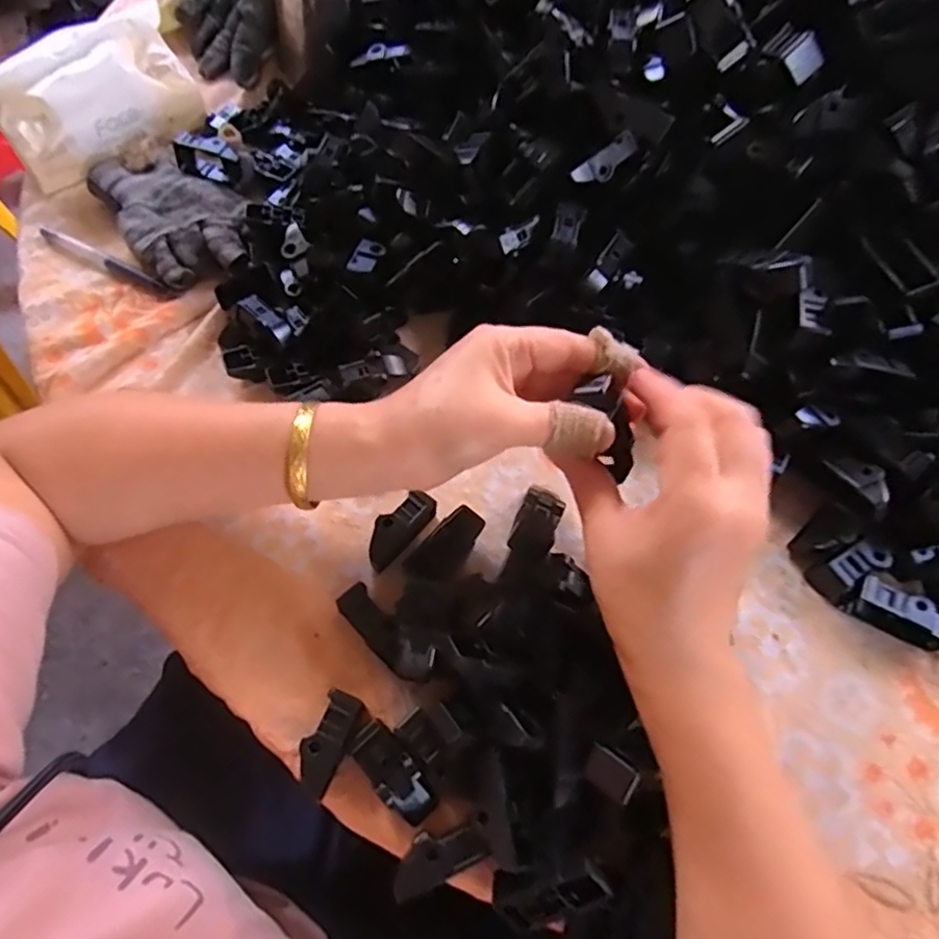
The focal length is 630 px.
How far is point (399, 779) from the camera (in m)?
0.296
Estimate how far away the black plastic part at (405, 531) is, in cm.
35.5
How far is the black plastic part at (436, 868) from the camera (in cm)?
28.2
